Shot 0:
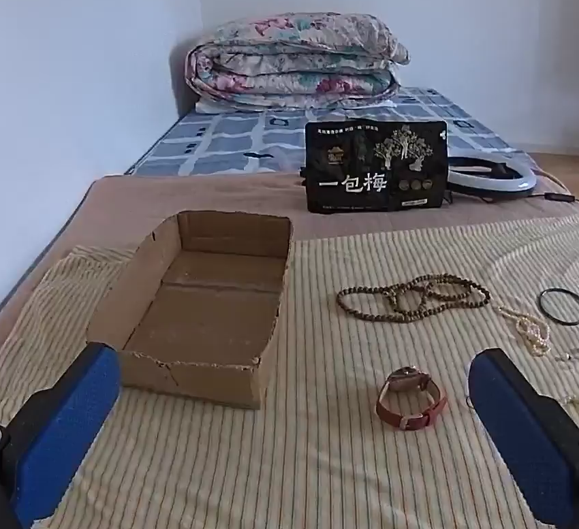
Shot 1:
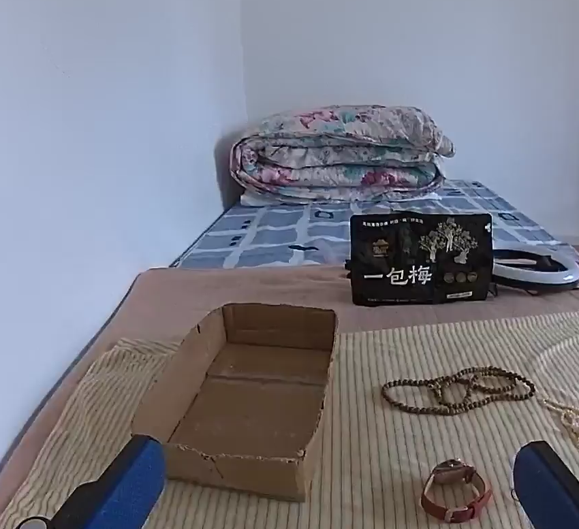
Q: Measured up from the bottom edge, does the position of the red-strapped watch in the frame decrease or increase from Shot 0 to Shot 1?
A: Decrease
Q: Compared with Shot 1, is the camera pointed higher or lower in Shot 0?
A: Lower
